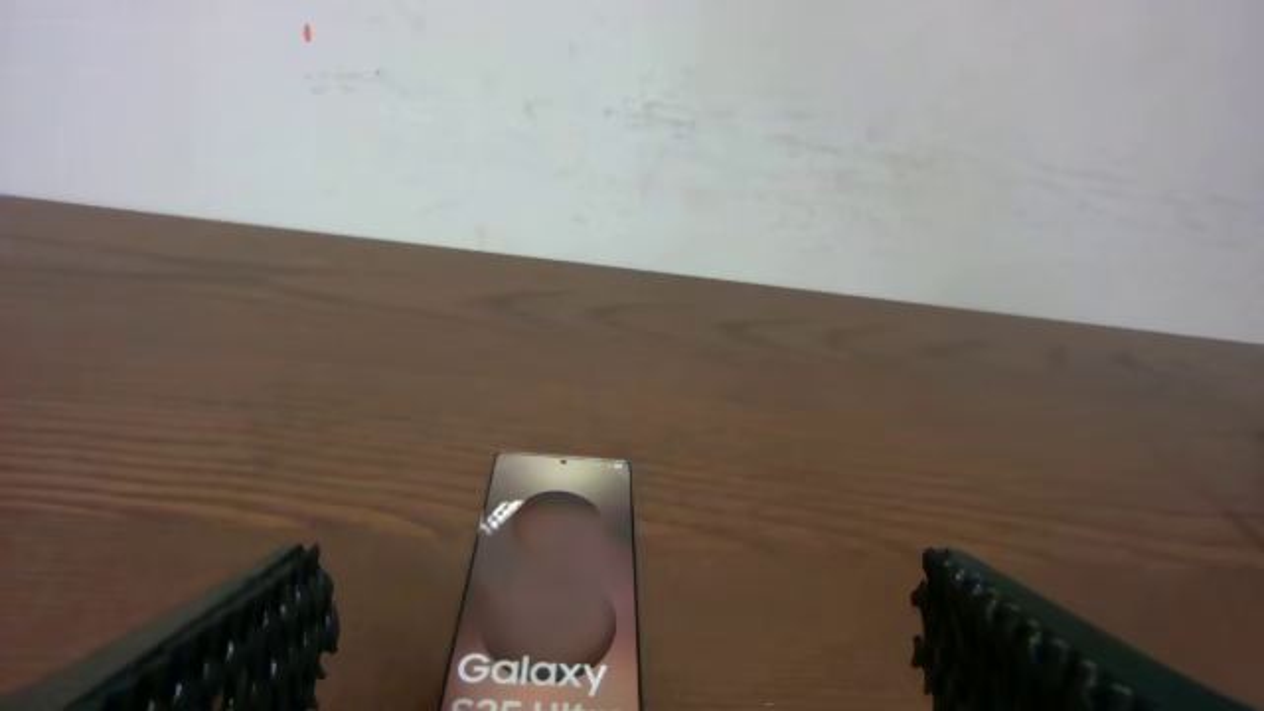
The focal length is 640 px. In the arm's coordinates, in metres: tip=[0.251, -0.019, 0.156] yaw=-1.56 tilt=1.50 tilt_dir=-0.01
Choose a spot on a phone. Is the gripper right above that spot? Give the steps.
Phone: pixel (546, 640)
Going straight down, the gripper lands: below the image
Error right in the image ≈ -0.009 m
Error up in the image ≈ 0.110 m
Image right, in the arm's axes = (cos(yaw), sin(yaw)) = (cos(-1.56), sin(-1.56)) = (0.011, -1.000)
Image up, in the arm's axes = (-sin(yaw), cos(yaw)) = (1.000, 0.011)
Move = error right × image right + error up × image up = -0.009 × (0.011, -1.000) + 0.110 × (1.000, 0.011) = (0.110, 0.010) m
Target = tip + move = (0.251, -0.019) + (0.110, 0.010) = (0.361, -0.009) m
Length of the move = √(0.110² + 0.010²) = 0.110 m
Lined up (within 0.02 m)? 0.110 ≥ 0.02, so no
